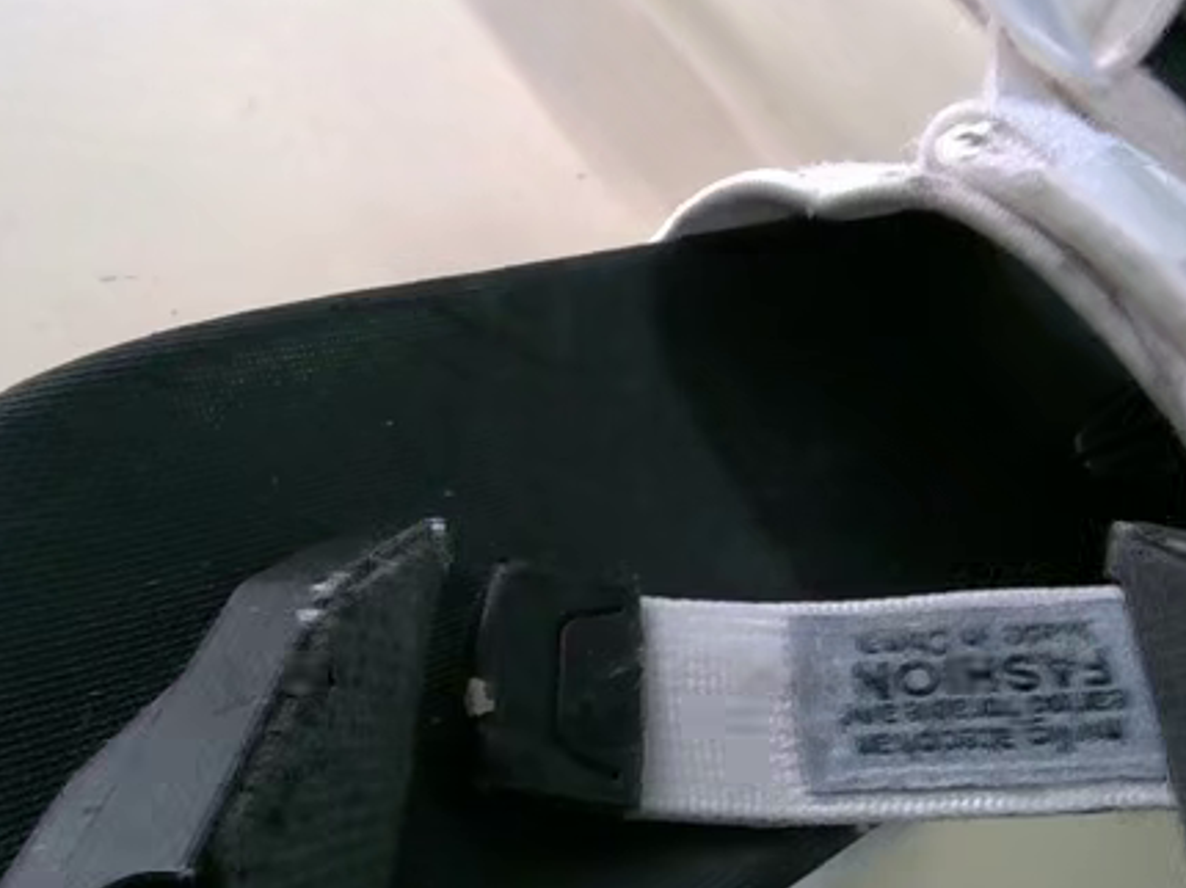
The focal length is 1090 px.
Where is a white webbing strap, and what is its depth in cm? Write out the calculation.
Pixel: (997, 701)
Edge pixels: (899, 598), (905, 816)
Size in the image = √((905 − 899)² + (816 − 598)²) = 218 px
Real size ≈ 2.1 cm
Depth = focal length × real size ÷ size in the image = 1090 × 2.1 ÷ 218 = 10.5 cm
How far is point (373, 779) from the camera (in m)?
0.08
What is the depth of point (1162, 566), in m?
0.09
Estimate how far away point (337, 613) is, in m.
0.07
